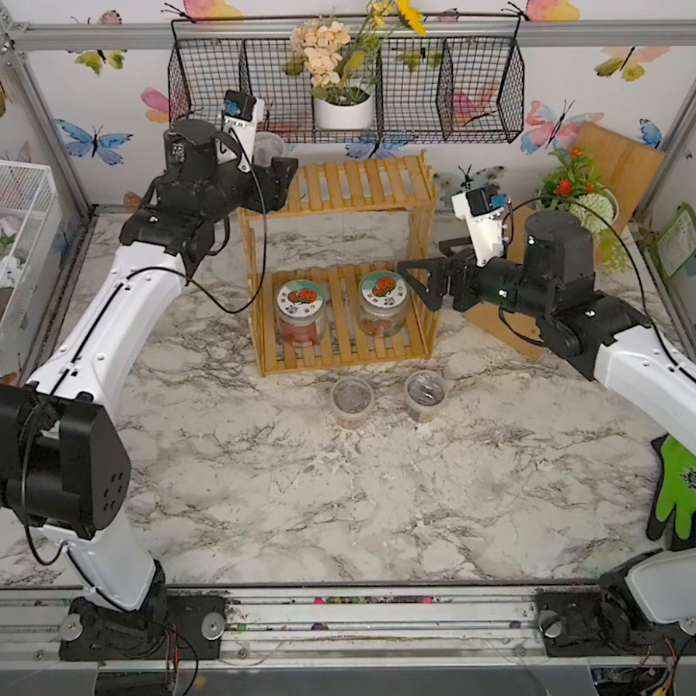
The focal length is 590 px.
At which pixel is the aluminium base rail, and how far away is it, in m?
(458, 628), 0.762 m
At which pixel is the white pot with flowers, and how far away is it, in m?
(337, 63), 0.844 m
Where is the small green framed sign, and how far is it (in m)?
(676, 247), 1.151 m
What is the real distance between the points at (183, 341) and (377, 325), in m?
0.344
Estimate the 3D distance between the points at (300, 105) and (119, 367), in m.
0.561
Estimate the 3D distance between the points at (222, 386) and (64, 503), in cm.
50.7
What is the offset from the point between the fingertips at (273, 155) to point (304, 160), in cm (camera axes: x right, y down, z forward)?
4.4, 0.7, 0.0
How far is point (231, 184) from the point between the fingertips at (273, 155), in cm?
13.8
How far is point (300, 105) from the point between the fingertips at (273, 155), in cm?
15.0
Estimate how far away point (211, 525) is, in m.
0.837
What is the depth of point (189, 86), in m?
1.013
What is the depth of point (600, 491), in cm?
86.7
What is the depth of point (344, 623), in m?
0.765
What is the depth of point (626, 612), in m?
0.654
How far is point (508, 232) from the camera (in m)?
0.690
